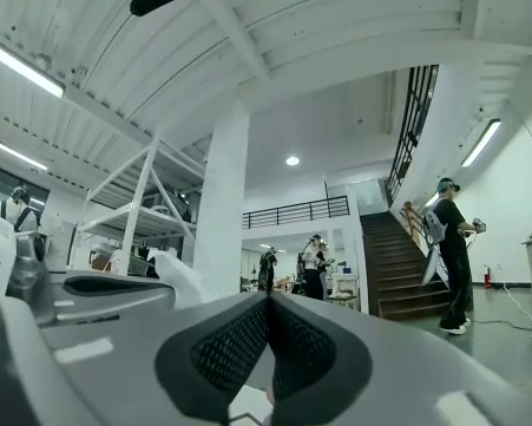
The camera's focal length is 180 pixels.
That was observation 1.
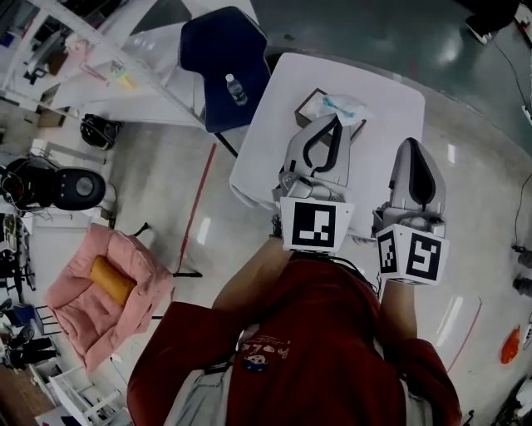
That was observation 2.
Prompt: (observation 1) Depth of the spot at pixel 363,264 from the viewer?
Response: Around 2.46 m

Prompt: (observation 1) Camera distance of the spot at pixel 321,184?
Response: Around 7.06 m

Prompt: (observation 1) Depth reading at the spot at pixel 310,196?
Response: Around 7.05 m

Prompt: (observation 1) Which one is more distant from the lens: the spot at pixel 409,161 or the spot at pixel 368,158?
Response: The spot at pixel 368,158

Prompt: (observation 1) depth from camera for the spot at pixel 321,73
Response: Around 1.28 m

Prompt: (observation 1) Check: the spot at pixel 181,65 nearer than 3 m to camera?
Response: Yes

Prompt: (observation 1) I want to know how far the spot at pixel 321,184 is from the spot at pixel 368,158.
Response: Around 2.11 m

